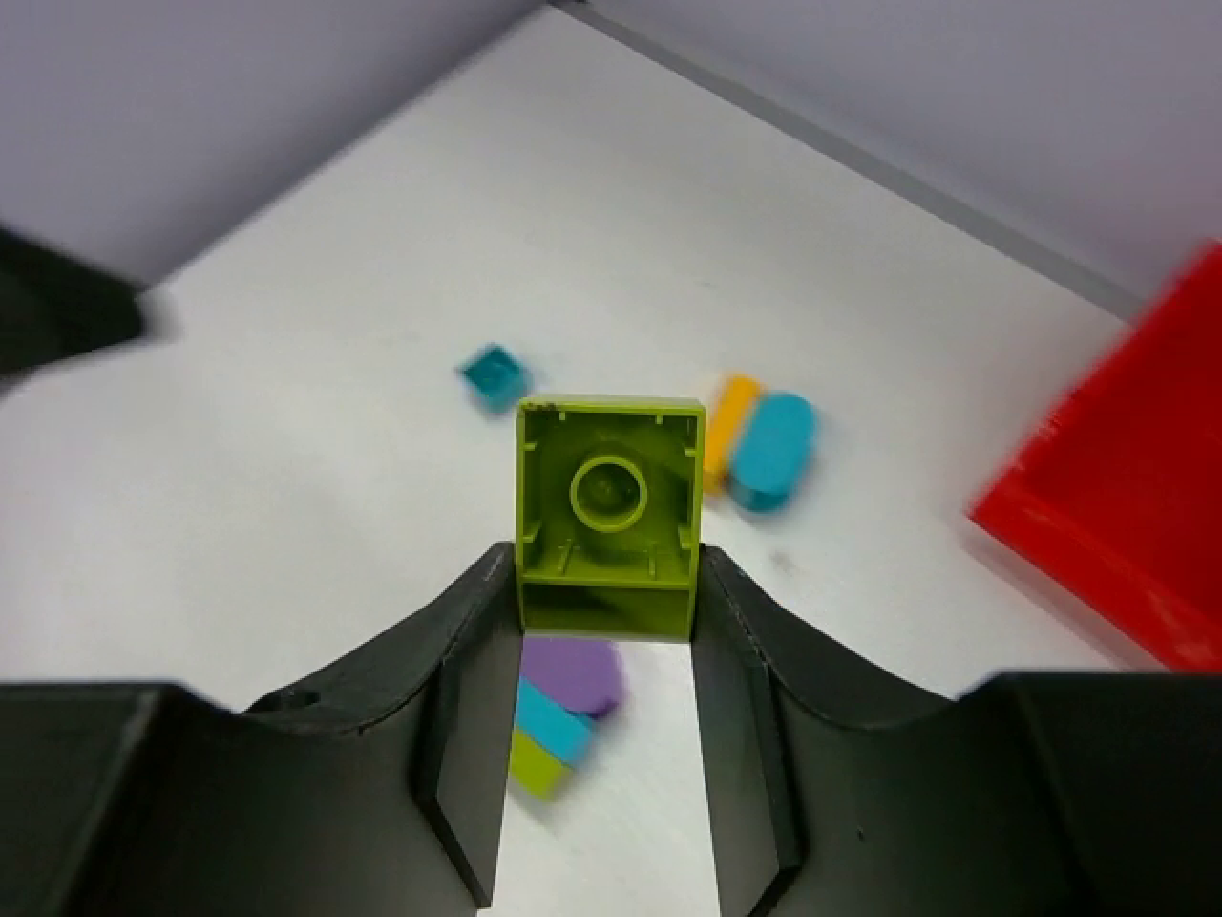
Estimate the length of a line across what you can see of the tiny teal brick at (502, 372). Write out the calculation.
Actual size ≈ 3.3 cm
Endpoints: (478, 397), (516, 359)
Apparent size = √((516 − 478)² + (397 − 359)²) = 54 px
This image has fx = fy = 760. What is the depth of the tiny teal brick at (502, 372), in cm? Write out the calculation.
Distance = focal length × actual size ÷ apparent size = 760 × 3.3 ÷ 54 = 46.4 cm
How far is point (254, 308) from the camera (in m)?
0.54
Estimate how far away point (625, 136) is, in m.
0.58
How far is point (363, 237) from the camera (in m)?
0.56
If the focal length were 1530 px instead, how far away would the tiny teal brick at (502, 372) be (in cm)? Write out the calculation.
Distance = focal length × actual size ÷ apparent size = 1530 × 3.3 ÷ 54 = 93.5 cm
